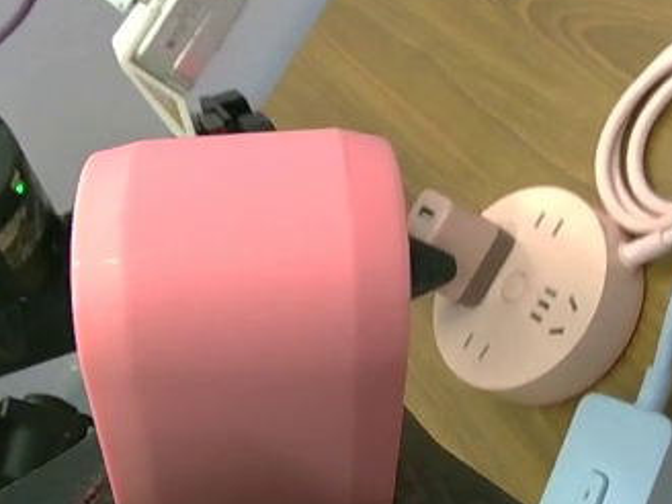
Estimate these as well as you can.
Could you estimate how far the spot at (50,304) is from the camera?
about 12.1 inches
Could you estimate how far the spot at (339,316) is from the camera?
about 2.9 inches
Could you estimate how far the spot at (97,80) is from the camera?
about 29.6 inches
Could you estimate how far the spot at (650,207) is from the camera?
about 14.1 inches
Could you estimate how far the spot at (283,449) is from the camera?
about 3.1 inches
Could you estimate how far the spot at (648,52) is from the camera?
about 16.1 inches
